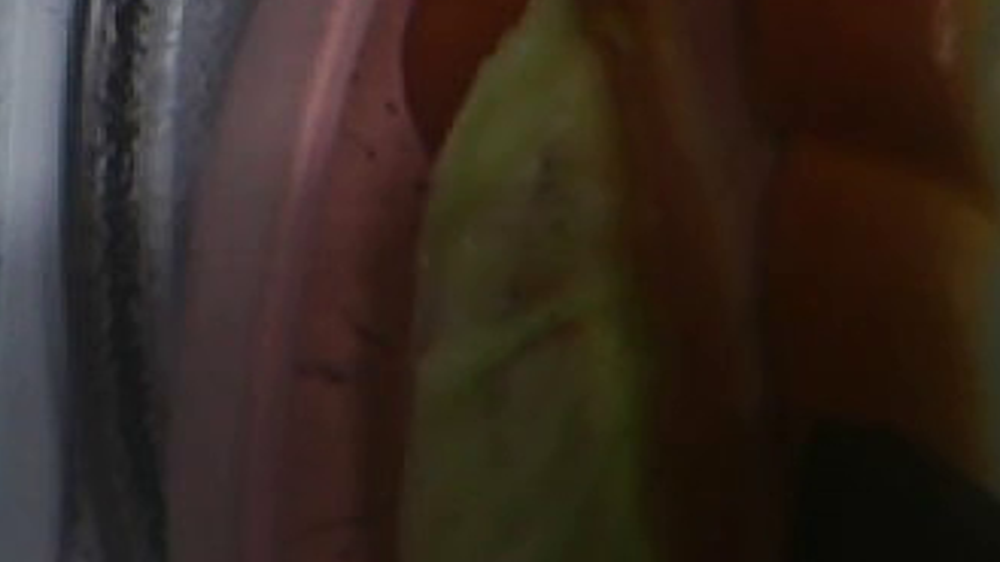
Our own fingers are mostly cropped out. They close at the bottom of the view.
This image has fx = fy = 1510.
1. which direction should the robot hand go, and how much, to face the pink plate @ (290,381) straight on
0.3 cm left, then 1.5 cm up
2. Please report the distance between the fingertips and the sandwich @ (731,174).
5.2 cm
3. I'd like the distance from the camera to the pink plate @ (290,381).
11.2 cm
